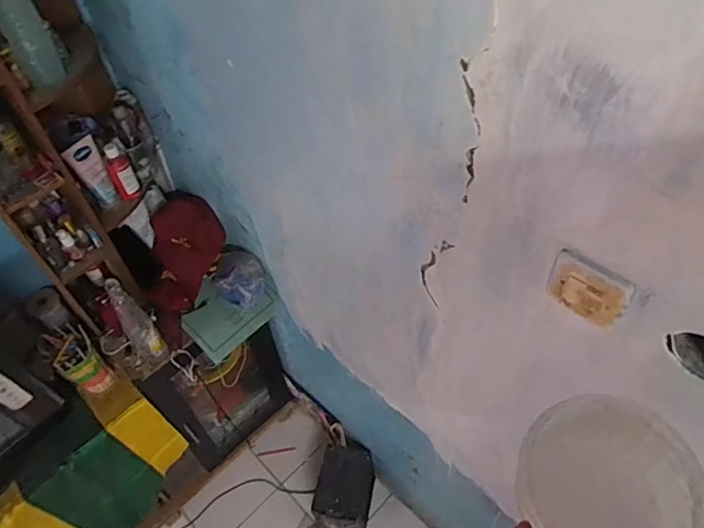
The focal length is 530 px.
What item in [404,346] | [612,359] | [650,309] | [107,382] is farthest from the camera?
[107,382]

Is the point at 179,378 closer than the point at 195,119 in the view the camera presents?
No

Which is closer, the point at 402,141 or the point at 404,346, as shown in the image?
the point at 402,141

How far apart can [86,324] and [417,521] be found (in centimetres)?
116.9

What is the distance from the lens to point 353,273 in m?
1.008

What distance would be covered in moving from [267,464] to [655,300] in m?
1.621

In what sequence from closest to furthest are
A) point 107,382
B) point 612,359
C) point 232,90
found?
point 612,359, point 232,90, point 107,382

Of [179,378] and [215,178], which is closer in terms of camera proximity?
[215,178]

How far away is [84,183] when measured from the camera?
3.725 ft

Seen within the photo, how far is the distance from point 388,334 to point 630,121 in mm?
681

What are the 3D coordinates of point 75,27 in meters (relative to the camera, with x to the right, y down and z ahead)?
(-0.591, -0.505, 1.111)

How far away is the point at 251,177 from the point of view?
107.0cm

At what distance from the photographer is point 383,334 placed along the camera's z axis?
1071mm

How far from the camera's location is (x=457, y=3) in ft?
1.607

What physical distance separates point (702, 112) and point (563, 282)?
24.2cm

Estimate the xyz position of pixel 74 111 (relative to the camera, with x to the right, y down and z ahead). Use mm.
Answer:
(-603, -332, 1136)

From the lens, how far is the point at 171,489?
163.5 centimetres

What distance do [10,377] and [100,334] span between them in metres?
0.265

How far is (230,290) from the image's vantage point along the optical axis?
130.6cm

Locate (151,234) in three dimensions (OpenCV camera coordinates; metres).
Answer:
(-0.551, -0.082, 1.443)

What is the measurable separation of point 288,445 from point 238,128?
1.302 m

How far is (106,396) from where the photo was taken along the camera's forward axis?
4.506 feet

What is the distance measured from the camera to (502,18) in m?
0.468
